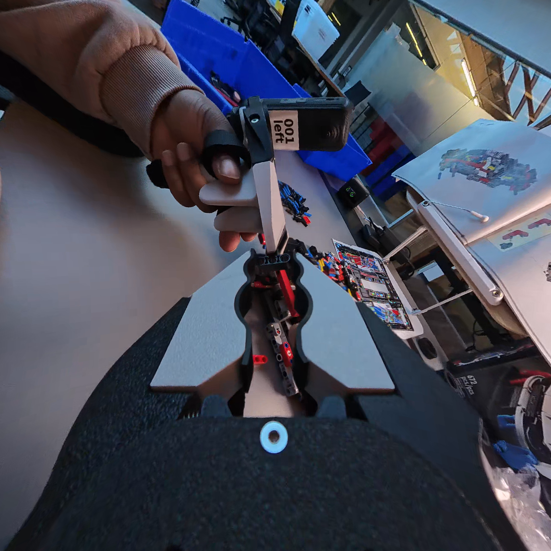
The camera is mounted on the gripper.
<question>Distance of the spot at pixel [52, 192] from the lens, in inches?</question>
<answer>I'd estimate 7.5 in.</answer>
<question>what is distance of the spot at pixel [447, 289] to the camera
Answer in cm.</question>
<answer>It's 358.0 cm away.</answer>
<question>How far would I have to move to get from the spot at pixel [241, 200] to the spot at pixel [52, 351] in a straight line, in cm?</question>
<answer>Estimated: 15.2 cm.</answer>
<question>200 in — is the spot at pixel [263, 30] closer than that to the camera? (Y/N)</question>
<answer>Y</answer>
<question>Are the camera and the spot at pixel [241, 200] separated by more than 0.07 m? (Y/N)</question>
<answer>Y</answer>
